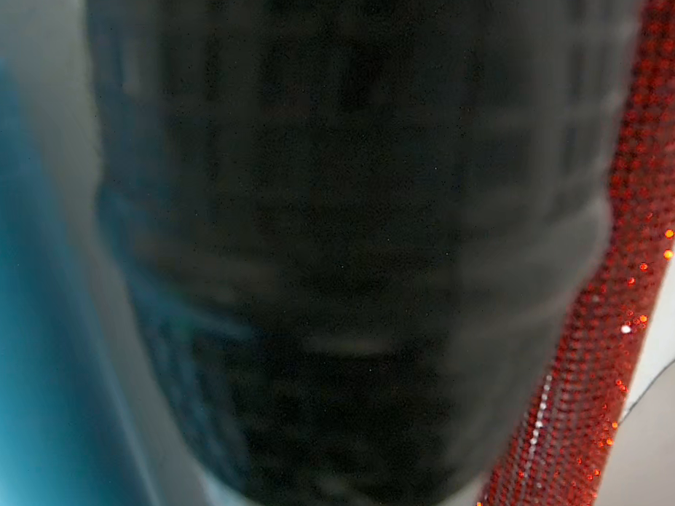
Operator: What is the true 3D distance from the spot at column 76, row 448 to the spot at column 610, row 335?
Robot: Roughly 96mm.
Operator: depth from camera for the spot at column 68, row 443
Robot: Close to 78mm.
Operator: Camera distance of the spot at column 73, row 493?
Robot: Approximately 80mm.
